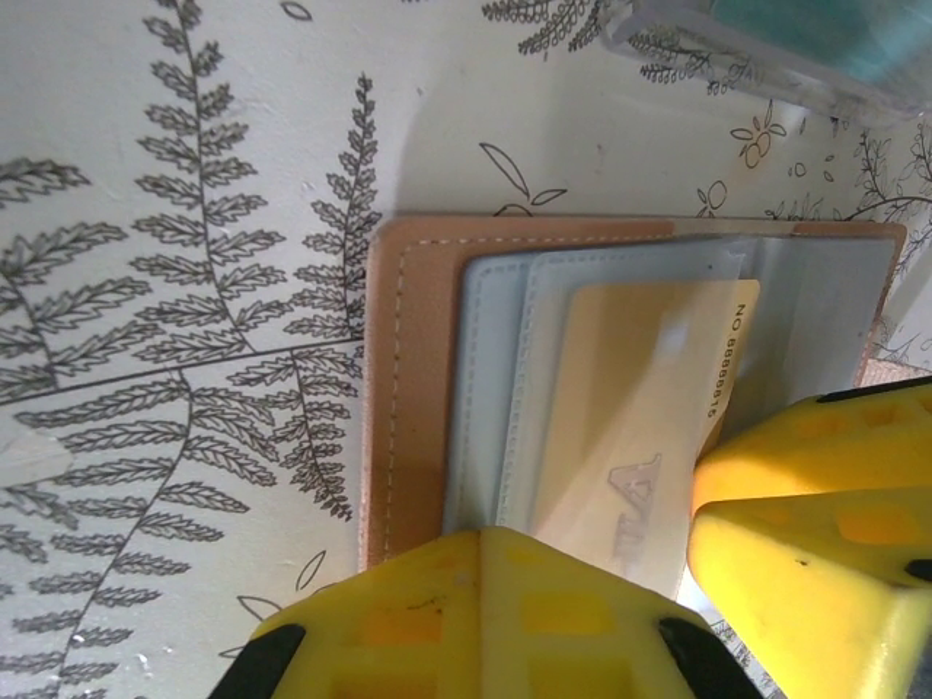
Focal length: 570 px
Question: Are the fingertips left or right of the tan-orange credit card @ [641, 408] from this viewpoint?
Answer: Left

Question: The small salmon-brown folding card holder @ [415, 393] is the destination. Which way should the tan-orange credit card @ [641, 408] be pushed: left or right?
Answer: Left

Question: i'm wondering: would 4 centimetres forward take the fingertips past the tan-orange credit card @ [641, 408]? (yes/no)
Answer: Yes

